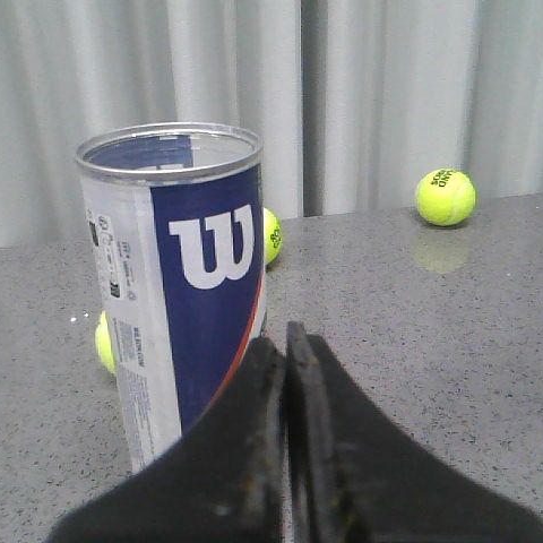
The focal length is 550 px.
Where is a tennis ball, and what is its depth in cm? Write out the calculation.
Pixel: (445, 192)
Edges: (416, 197), (475, 197)
Span in the image = 475 − 416 = 59 px
True span ≈ 6.4 cm
Depth = focal length × true span ÷ span in the image = 550 × 6.4 ÷ 59 = 59.7 cm
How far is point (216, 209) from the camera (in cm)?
20.7
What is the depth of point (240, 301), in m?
0.230
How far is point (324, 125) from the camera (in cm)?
67.3
